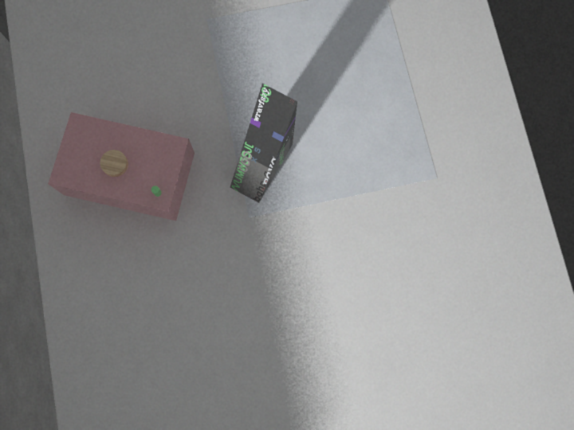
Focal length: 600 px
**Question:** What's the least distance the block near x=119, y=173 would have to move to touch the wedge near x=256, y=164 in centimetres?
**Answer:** 5.6

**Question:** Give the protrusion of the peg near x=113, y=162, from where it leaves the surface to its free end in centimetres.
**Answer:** 0.9

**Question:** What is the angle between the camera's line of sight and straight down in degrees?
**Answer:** 12

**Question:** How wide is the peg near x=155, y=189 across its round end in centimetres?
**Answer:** 0.9

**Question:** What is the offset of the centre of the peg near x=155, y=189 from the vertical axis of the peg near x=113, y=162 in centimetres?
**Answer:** 6.3

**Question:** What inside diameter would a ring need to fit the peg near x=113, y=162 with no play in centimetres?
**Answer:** 3.1

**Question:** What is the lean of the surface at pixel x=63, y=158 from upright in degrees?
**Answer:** 90

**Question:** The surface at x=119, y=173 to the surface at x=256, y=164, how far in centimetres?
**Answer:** 16.3

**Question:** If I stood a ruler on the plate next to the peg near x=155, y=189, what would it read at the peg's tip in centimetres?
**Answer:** 1.7

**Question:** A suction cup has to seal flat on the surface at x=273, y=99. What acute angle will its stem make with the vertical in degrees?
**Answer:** 58

